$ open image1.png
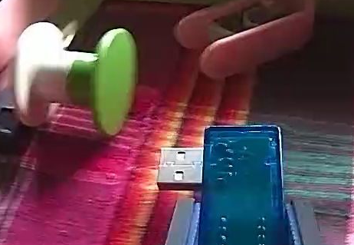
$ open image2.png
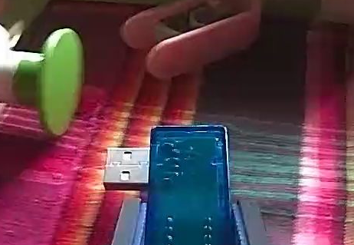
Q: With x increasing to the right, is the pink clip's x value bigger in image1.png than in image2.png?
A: yes
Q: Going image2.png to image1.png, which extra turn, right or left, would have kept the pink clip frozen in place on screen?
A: right
